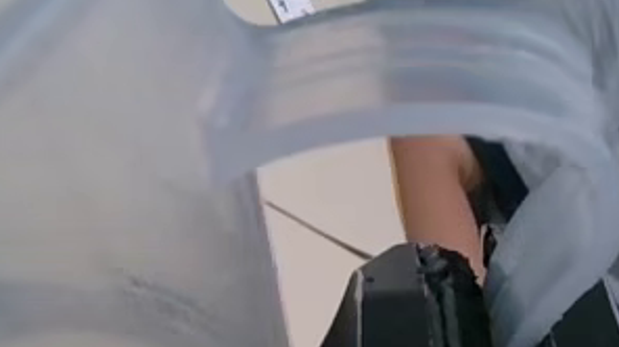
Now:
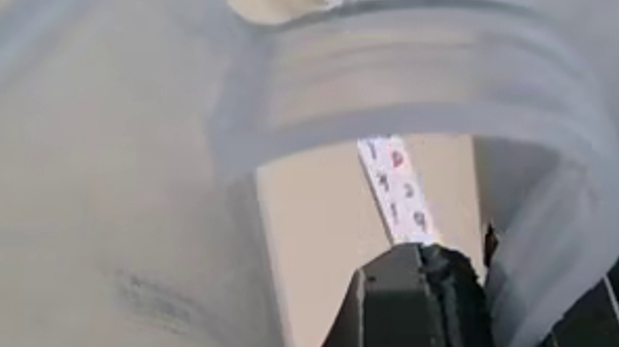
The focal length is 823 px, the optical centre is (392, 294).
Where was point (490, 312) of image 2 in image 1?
on the gripper
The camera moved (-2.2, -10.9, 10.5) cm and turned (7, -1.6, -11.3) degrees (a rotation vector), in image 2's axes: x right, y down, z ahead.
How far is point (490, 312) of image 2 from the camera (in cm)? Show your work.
Same point in image 1: it moves with the camera, so can't triangulate
Depth by eye ≈ 7.1 cm
